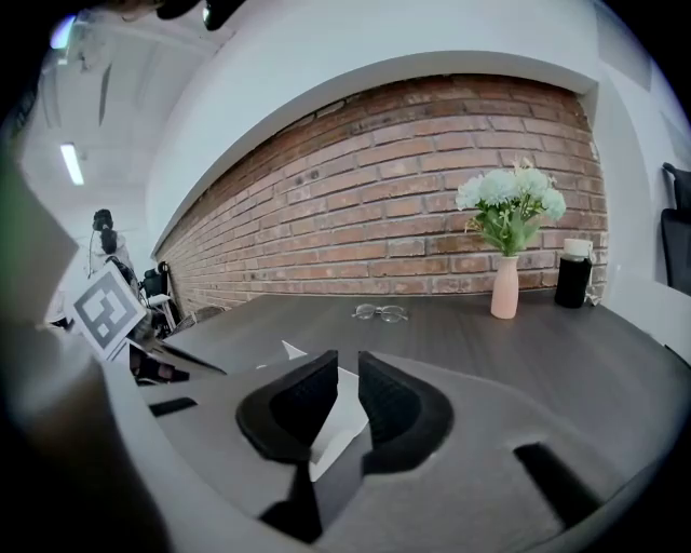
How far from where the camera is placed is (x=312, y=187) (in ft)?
1.733

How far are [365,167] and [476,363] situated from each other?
538mm

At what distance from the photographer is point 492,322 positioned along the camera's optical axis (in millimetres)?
253

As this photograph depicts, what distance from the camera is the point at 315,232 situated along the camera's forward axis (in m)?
0.562

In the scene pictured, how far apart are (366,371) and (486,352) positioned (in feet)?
0.772

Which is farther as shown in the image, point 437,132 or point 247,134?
point 247,134

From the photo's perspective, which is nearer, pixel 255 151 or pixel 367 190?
pixel 367 190

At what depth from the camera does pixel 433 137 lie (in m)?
0.347

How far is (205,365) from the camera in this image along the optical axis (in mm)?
148

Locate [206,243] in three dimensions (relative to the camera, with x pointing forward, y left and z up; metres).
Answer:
(0.933, 0.987, 0.210)

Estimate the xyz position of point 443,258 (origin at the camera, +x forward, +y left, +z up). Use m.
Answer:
(0.416, -0.270, 0.041)

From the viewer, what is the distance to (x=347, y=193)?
0.486m

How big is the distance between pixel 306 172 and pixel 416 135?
38.2 cm

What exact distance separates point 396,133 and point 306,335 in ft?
1.969

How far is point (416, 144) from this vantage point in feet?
1.218

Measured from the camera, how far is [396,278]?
482 millimetres

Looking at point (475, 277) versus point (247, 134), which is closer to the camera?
point (475, 277)

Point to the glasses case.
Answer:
(327, 439)
